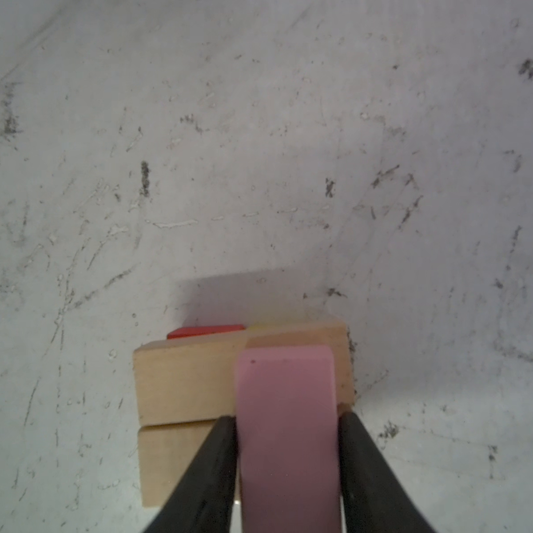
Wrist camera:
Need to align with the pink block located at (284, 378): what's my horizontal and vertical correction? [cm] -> Right by 0.1 cm and up by 1.9 cm
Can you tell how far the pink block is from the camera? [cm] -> Roughly 8.7 cm
